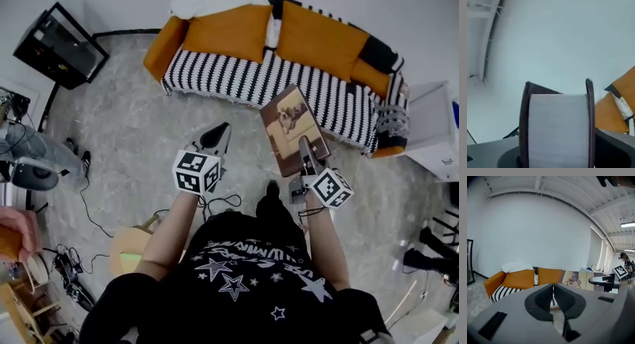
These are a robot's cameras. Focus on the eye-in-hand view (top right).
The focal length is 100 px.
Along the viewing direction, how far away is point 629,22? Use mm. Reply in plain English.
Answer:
Point 629,22 appears at a camera distance of 630 millimeters.
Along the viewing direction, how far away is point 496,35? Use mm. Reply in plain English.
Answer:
Point 496,35 appears at a camera distance of 1793 millimeters.
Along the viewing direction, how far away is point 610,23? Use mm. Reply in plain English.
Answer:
Point 610,23 appears at a camera distance of 730 millimeters.
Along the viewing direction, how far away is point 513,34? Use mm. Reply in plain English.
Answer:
Point 513,34 appears at a camera distance of 1508 millimeters.
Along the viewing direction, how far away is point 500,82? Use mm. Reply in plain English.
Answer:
Point 500,82 appears at a camera distance of 2252 millimeters.
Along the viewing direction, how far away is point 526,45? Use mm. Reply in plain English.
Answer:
Point 526,45 appears at a camera distance of 1412 millimeters.
